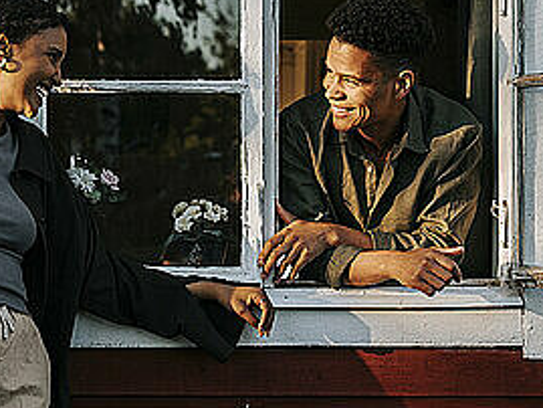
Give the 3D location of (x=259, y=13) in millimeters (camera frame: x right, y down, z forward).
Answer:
(-30, -478, 4195)

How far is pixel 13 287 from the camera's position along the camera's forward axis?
12.5 feet

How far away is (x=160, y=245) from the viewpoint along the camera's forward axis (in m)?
4.32

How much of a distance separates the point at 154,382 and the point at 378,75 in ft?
3.76

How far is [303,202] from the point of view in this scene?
4.58 metres

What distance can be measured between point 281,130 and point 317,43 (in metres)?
1.65

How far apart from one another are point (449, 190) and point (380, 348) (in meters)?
0.53

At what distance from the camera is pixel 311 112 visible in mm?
4886

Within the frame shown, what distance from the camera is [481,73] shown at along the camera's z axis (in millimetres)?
4883

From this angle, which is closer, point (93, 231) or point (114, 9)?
point (93, 231)

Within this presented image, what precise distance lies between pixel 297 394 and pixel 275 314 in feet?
0.72

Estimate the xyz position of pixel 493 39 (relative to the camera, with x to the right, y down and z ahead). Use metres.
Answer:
(0.58, -0.43, 4.42)

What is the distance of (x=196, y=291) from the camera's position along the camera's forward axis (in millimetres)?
4165

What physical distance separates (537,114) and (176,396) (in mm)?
1147

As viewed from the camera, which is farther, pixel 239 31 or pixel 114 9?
pixel 114 9

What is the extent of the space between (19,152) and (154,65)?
2.11 meters

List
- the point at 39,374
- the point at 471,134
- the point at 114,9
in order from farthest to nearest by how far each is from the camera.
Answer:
the point at 114,9, the point at 471,134, the point at 39,374

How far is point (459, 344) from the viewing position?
14.0 feet

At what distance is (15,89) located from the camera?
3.78m

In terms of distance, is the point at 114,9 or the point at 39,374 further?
the point at 114,9

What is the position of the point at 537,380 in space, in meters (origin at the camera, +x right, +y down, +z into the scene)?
(0.67, 0.44, 4.29)

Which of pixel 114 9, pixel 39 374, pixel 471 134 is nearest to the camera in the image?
pixel 39 374

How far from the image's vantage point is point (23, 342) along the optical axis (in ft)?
12.5
